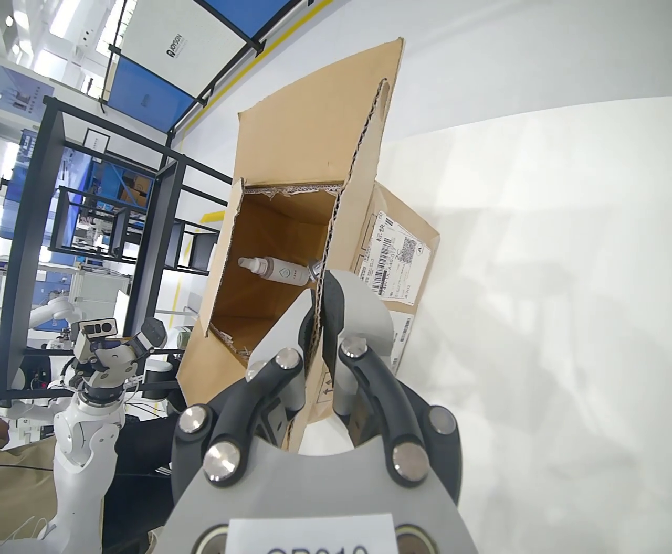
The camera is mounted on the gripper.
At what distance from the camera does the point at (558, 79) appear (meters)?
0.751 m.
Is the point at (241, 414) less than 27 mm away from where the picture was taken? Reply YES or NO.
NO.
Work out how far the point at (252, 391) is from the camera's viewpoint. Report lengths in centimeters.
7.2 cm.
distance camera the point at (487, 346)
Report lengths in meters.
0.277 m.
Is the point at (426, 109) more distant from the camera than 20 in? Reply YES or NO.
YES.
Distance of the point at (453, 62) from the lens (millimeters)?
1029 mm.
